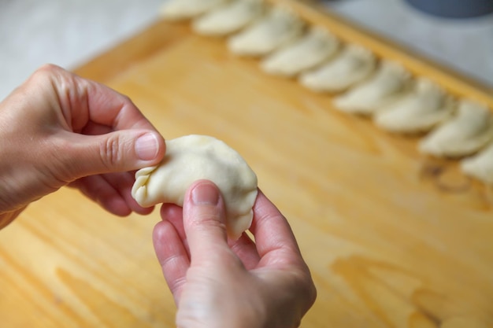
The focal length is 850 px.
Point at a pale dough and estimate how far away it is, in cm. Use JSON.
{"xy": [198, 167], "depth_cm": 49.8}
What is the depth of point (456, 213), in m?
0.61
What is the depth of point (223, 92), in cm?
70.1
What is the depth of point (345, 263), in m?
0.58
